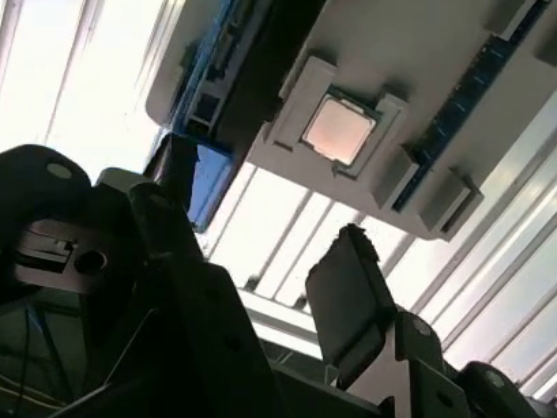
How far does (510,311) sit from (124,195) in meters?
0.370

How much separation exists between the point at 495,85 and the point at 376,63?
0.225ft

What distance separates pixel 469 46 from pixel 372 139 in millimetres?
70

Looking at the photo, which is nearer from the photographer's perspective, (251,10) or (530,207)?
(251,10)

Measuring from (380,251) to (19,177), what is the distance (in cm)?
31.3

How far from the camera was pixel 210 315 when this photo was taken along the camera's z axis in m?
0.081

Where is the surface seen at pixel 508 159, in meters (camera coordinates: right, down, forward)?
(0.142, -0.030, 0.352)

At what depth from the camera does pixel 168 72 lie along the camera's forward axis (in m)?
0.300

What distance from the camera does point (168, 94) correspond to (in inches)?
11.94

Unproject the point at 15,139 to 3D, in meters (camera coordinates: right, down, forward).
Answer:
(-0.165, -0.044, 0.327)

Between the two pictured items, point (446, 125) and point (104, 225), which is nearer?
point (104, 225)

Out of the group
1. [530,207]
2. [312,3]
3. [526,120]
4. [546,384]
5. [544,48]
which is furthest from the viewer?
[546,384]

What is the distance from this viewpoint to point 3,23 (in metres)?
0.295

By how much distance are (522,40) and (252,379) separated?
0.868 ft

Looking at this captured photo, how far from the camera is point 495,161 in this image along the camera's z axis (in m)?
0.344

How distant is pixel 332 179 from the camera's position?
34.1 centimetres

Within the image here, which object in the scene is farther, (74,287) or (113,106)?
(113,106)

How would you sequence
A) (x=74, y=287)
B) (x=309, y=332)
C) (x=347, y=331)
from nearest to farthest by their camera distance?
(x=74, y=287)
(x=347, y=331)
(x=309, y=332)

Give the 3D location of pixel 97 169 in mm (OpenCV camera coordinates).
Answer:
(-116, -25, 339)

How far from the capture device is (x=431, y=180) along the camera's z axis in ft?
1.125

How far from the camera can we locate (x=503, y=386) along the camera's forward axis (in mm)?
114

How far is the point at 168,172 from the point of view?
0.431 ft

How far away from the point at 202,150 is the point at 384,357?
85 mm
